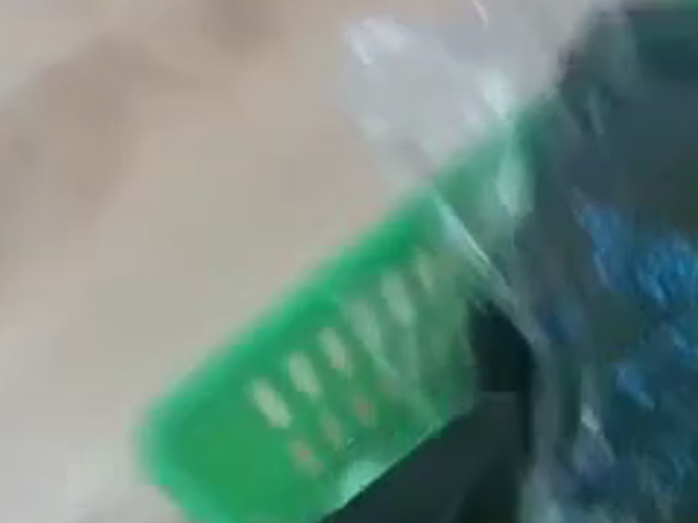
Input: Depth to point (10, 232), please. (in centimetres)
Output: approximately 23.6cm
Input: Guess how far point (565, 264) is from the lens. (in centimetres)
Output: approximately 14.4cm
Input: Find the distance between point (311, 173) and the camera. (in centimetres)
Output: approximately 23.6cm
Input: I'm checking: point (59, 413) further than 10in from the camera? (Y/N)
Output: N
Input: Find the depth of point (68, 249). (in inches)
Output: approximately 9.2in
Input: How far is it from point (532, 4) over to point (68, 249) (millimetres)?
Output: approximately 130mm
